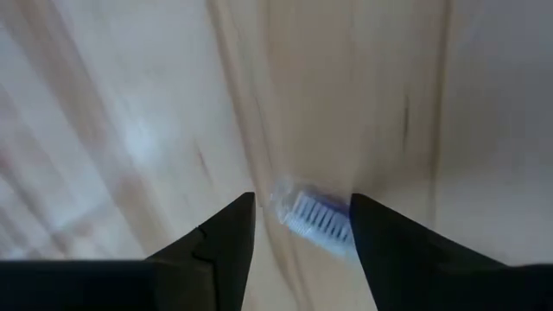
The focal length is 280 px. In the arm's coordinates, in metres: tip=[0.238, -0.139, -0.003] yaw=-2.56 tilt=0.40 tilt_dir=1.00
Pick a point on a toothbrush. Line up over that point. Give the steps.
Toothbrush: at (319, 222)
Spot straight below the gripper: (310, 189)
Gap right in the image: about 0.005 m
Gap up in the image: about -0.015 m
Image right, in the arm's axes = (cos(yaw), sin(yaw)) = (cos(-2.56), sin(-2.56)) = (-0.836, -0.549)
Image up, in the arm's axes = (-sin(yaw), cos(yaw)) = (0.549, -0.836)
Move = gap right * image right + gap up * image up = 0.005 * (-0.836, -0.549) + (-0.015) * (0.549, -0.836) = (-0.012, 0.010) m
New position = tip + move = (0.238, -0.139) + (-0.012, 0.010) = (0.226, -0.129) m
Distance to move = sqrt((-0.012)^2 + 0.010^2) = 0.016 m
Lined up already (within 0.02 m)? 0.016 < 0.02, so yes
